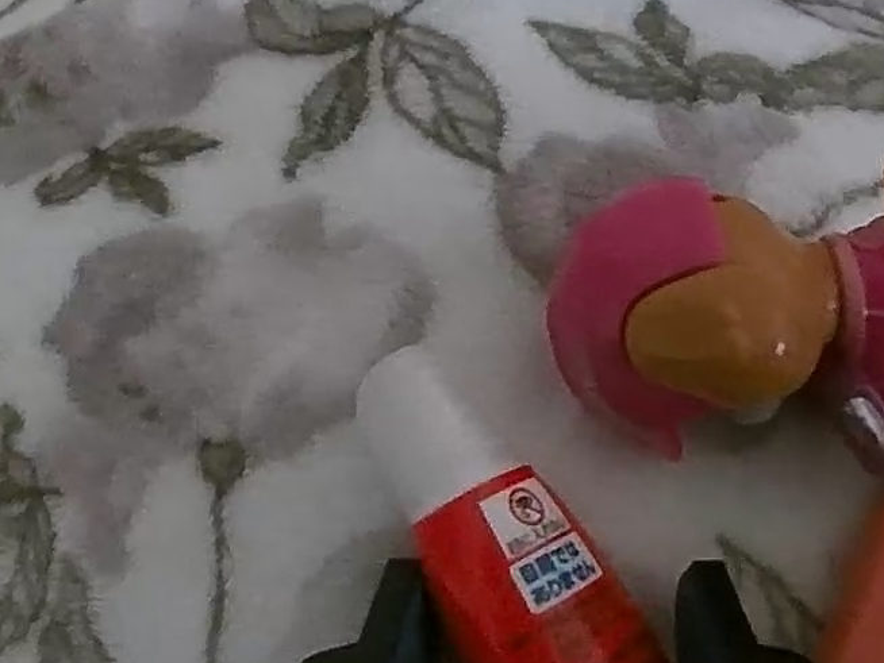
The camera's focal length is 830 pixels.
**Question:** Is the white cap's width under 0.03 metres?
**Answer:** Yes.

**Question:** Distance of the white cap @ (427, 442) relative to the small doll @ (683, 307)? I need it in metres. Just the number.
**Answer:** 0.043

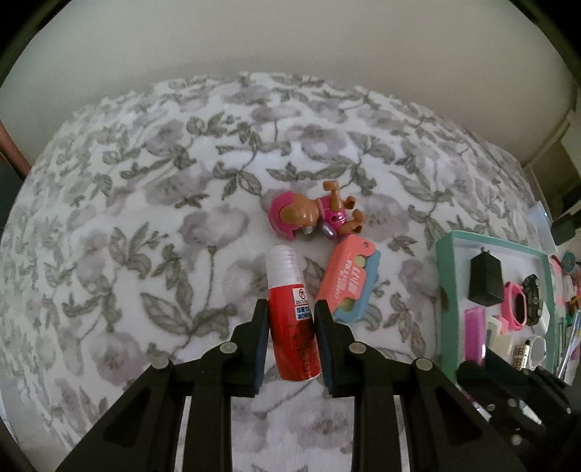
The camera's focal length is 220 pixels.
**Question:** Distance of the white cap @ (283, 269) relative to the floral bedspread @ (138, 235)? I need it in metres. Just the number.
**Answer:** 0.173

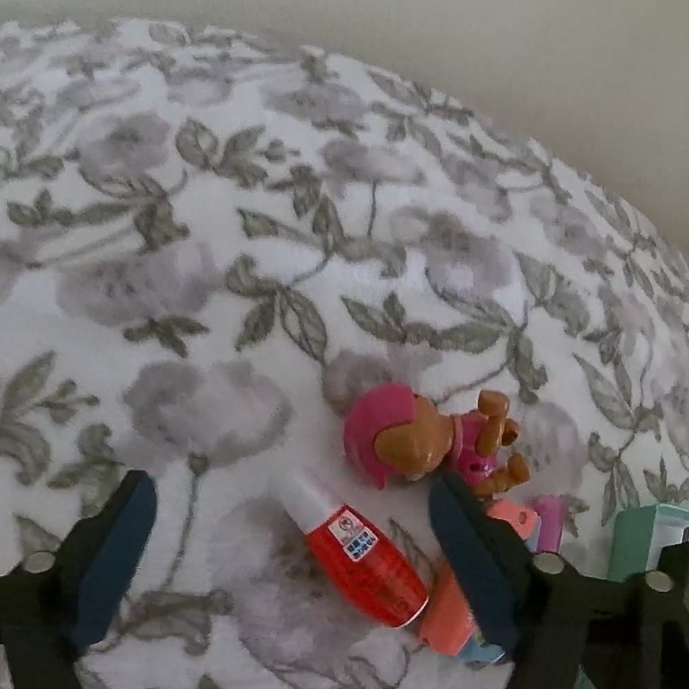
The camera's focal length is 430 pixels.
**Question:** Distance of the floral bedspread @ (66, 256) relative to the white cap @ (300, 494)? I need it in metres. Just the number.
**Answer:** 0.160

